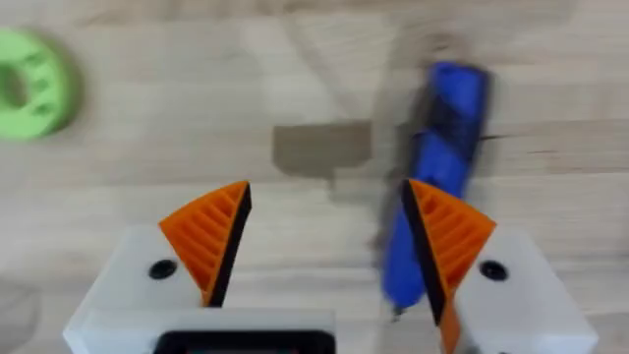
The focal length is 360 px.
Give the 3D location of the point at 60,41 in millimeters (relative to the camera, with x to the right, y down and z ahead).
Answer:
(-217, -109, 302)

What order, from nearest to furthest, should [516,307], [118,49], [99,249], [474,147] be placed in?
1. [516,307]
2. [474,147]
3. [118,49]
4. [99,249]

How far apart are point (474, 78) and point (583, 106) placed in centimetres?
10.9

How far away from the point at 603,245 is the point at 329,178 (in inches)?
10.17

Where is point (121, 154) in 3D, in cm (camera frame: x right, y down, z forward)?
(-18.0, -1.5, 32.7)

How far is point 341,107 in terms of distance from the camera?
0.303 metres

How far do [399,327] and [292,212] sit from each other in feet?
0.538

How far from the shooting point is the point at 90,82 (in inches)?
12.19

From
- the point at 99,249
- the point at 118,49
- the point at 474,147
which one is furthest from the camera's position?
the point at 99,249

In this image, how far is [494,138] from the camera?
0.997 feet

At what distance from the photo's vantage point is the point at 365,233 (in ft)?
1.104

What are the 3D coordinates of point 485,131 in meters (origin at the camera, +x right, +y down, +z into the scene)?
(0.140, -0.034, 0.303)

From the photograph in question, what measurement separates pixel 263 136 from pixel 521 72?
217 millimetres

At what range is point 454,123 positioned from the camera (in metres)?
0.267

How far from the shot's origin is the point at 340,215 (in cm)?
33.2

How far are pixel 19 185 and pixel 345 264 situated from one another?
0.320 meters

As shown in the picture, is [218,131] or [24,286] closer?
[218,131]

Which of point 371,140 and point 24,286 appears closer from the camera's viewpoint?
point 371,140

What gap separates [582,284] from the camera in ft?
1.119

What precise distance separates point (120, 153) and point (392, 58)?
25.4 centimetres

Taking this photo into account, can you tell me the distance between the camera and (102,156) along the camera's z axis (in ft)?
1.076

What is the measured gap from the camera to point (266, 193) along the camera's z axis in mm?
330
